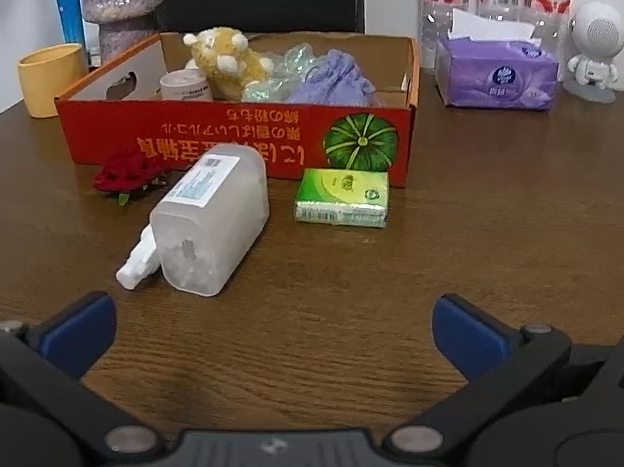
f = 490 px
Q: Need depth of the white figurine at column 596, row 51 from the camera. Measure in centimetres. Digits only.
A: 52.8
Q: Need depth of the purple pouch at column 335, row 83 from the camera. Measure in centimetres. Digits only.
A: 48.7
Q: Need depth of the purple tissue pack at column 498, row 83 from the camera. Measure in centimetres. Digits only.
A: 50.5
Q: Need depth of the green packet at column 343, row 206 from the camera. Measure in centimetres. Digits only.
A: 34.2
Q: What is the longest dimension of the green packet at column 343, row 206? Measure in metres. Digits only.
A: 0.067
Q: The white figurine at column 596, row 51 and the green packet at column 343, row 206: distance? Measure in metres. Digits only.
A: 0.465
